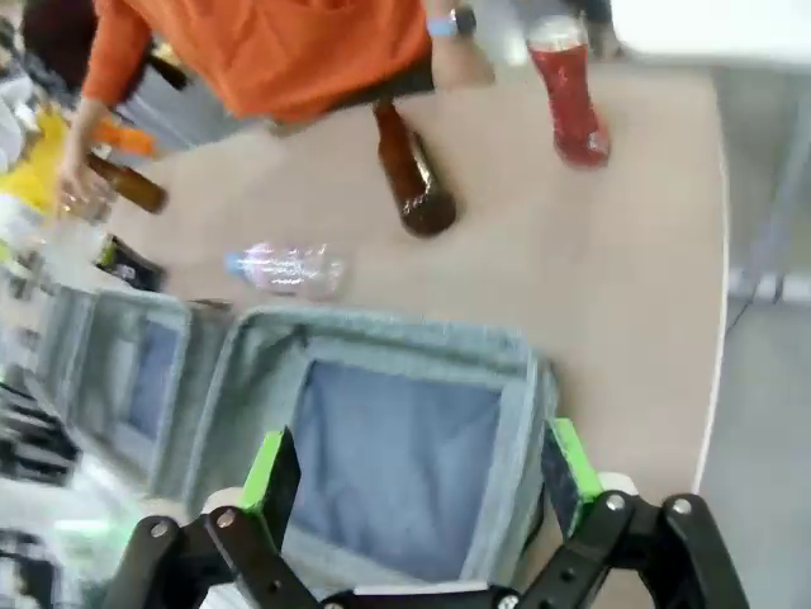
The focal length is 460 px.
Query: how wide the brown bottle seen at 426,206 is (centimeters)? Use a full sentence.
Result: A grasp on the brown bottle seen at 426,206 requires a jaw opening of about 4.3 centimetres.
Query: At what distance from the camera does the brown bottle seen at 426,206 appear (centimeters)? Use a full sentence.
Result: The brown bottle seen at 426,206 has a depth from the camera of 40.4 centimetres.
